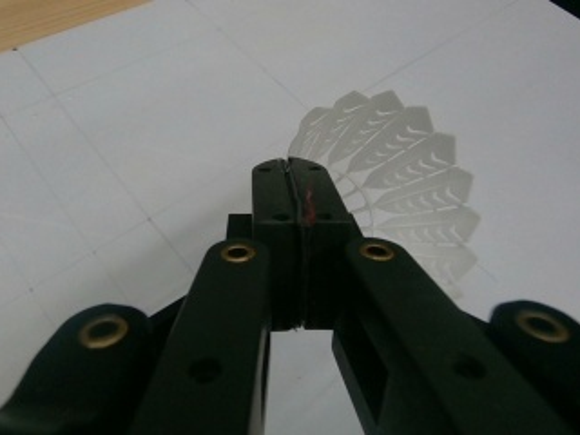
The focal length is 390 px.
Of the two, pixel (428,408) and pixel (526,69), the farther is pixel (526,69).
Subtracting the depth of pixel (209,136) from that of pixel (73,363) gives -17.1 centimetres.
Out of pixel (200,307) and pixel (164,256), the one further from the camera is pixel (164,256).
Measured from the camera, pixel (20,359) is 15.2 centimetres away.
